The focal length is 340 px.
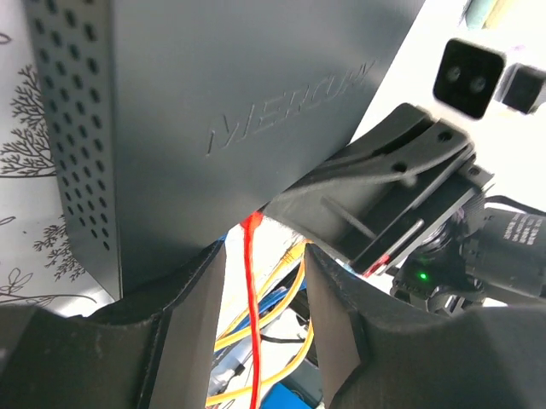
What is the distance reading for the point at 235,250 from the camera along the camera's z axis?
23.4 centimetres

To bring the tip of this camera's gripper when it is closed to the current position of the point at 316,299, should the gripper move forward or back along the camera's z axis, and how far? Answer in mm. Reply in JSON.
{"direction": "back", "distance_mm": 41}

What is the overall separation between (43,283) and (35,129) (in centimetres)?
5.3

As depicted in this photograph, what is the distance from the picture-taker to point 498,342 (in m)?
0.03

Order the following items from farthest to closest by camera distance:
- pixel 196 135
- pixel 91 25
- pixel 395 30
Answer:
pixel 395 30
pixel 196 135
pixel 91 25

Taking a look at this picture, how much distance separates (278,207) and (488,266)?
168 millimetres

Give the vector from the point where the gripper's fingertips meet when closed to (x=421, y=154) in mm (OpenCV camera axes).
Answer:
(87, -48, 36)

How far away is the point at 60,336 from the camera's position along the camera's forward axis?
37mm

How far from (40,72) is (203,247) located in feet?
0.23

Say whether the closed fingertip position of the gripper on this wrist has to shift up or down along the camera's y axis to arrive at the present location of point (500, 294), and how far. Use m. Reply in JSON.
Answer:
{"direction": "down", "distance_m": 0.048}

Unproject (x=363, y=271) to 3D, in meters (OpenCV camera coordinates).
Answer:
(0.059, 0.039, 0.202)

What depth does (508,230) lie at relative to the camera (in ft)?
0.75

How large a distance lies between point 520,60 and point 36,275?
241 mm

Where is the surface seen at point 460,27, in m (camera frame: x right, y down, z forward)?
(0.255, -0.237, 0.435)

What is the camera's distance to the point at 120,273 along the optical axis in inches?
3.35

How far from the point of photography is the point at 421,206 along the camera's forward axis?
20.3cm

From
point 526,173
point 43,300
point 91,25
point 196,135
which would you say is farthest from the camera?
point 526,173

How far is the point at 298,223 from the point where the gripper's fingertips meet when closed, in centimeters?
4.3

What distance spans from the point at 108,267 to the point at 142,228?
0.65 inches

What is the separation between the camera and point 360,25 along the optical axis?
112mm

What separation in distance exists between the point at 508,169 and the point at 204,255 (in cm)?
68.0

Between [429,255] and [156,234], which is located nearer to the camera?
[156,234]

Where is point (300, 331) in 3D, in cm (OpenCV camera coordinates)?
(5.9, 21.0, 56.8)

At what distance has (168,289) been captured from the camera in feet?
0.29

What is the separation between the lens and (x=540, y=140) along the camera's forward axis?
56.9 centimetres

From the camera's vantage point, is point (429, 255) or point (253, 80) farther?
point (429, 255)
